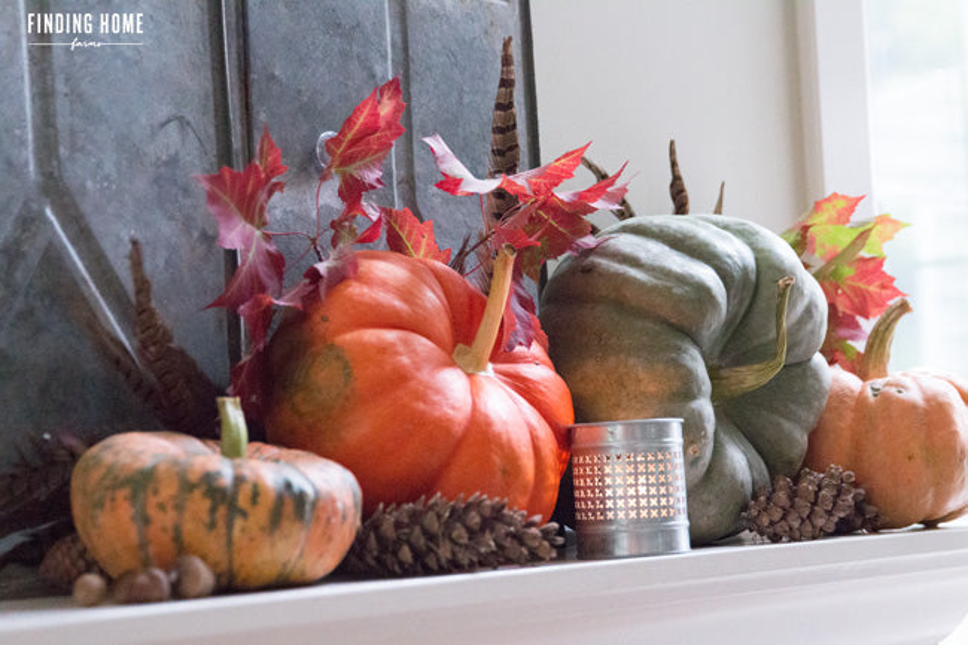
Operator: Quick check: width of the orange pumpkin seen at <419, 388>?
Robot: about 213 millimetres
Operator: Quick check: width of the green pumpkin seen at <694, 349>?
Robot: about 237 millimetres
Operator: Quick check: width of the small tin can seen at <629, 487>?
Robot: about 76 millimetres
Operator: Before I go further, how long is the pine cone seen at <449, 538>?
Robot: about 133 millimetres
Operator: Let me know the depth of the green pumpkin seen at <694, 349>.
Robot: about 1182 millimetres
